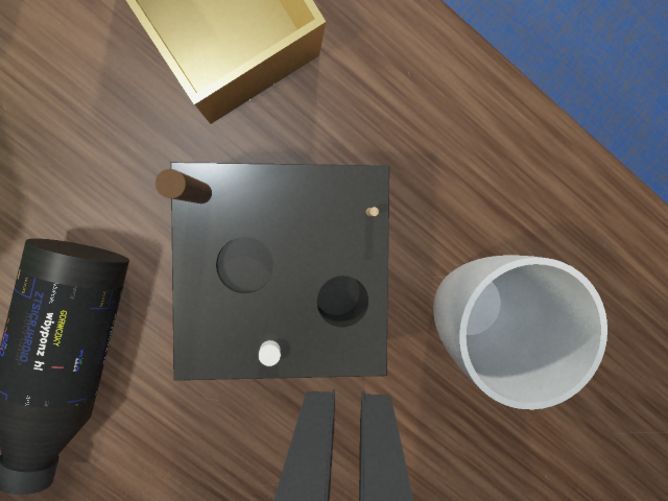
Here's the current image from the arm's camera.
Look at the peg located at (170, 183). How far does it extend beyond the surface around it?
~6.3 centimeters

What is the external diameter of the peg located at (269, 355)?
~1.0 centimeters

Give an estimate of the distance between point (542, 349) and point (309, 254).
~14.6 centimeters

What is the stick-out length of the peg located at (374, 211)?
~1.2 centimeters

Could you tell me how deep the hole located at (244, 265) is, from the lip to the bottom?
~0.6 centimeters

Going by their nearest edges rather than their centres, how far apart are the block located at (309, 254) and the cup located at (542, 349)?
~3.1 centimeters

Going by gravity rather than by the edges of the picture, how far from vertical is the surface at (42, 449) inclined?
~47 degrees

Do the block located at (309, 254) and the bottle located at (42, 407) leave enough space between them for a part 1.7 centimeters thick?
yes

